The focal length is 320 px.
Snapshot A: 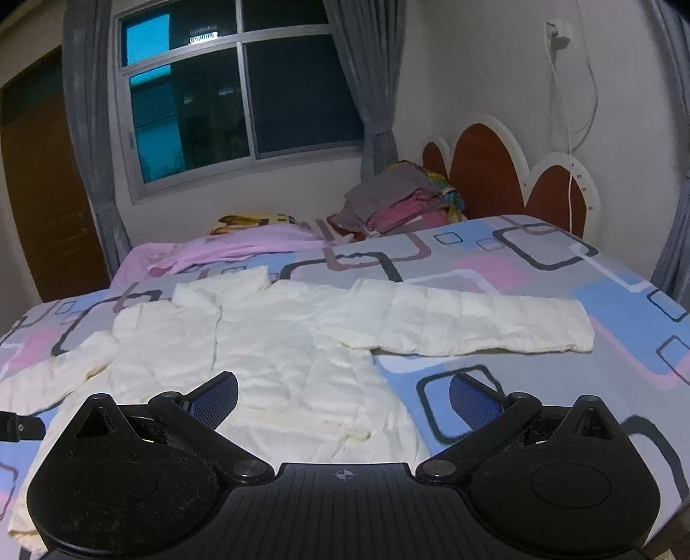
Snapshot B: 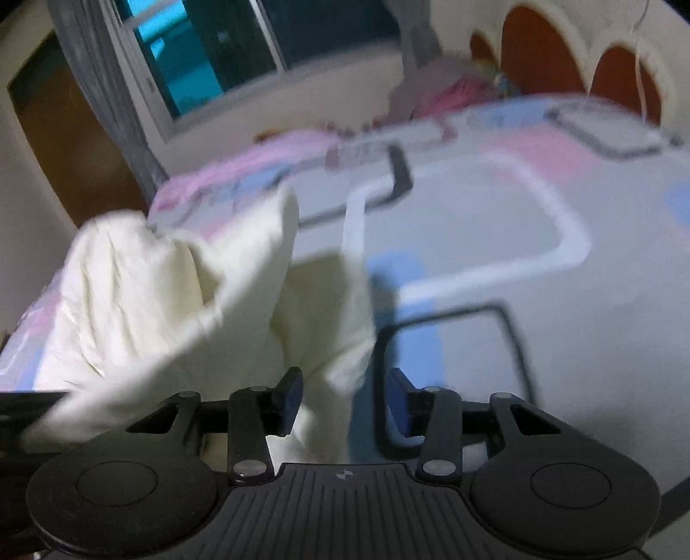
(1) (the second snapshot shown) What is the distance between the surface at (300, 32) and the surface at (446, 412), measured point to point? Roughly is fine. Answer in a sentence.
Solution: It's about 2.1m.
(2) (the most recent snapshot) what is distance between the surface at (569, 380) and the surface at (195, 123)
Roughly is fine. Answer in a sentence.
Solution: My estimate is 2.2m.
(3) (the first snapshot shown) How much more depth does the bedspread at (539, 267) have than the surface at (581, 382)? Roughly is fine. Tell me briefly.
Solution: About 0.3m.
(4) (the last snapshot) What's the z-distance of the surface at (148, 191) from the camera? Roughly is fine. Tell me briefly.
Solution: Around 1.8m.
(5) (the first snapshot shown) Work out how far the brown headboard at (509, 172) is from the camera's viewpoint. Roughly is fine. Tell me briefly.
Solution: Depth: 1.2m.
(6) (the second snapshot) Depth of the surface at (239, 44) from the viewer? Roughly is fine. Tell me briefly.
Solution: 1.4m from the camera.
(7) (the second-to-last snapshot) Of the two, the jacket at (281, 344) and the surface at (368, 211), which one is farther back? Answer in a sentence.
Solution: I think the surface at (368, 211).
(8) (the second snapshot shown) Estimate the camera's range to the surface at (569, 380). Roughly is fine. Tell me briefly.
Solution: 0.2m from the camera.
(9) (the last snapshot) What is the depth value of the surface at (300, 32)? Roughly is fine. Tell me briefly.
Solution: 1.4m.
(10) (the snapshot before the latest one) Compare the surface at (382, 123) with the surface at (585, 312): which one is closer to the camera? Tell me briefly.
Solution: The surface at (585, 312), by the look of it.
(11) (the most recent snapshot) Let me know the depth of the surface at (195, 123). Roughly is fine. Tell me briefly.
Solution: Looks like 1.7m.
